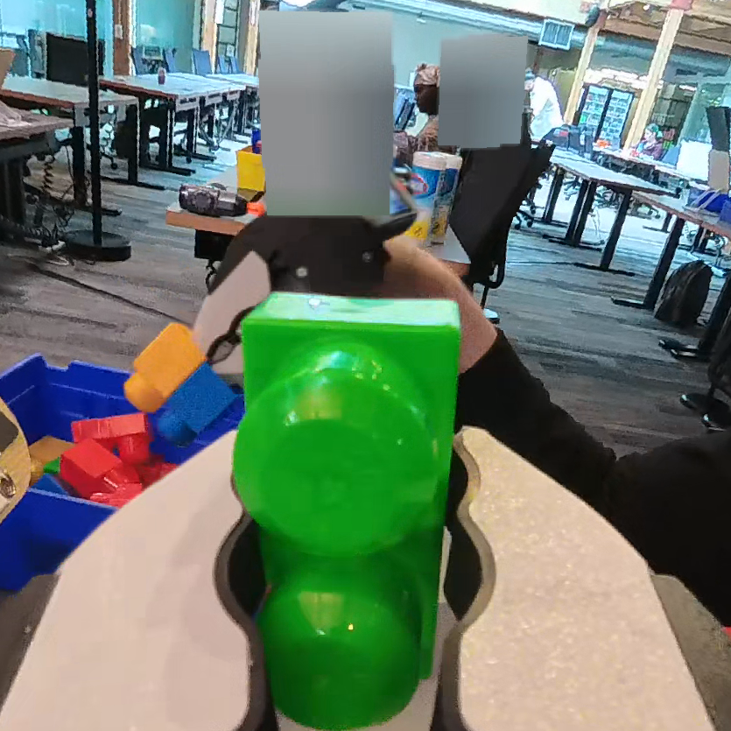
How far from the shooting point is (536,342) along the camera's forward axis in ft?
13.732

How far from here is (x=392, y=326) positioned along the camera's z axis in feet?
0.327

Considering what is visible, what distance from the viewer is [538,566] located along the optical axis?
0.295 feet

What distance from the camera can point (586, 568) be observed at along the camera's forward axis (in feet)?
0.294

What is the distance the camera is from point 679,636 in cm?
7.8

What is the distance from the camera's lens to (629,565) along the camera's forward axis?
0.296ft

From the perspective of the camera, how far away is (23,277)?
3.606 metres

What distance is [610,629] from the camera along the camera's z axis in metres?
0.079
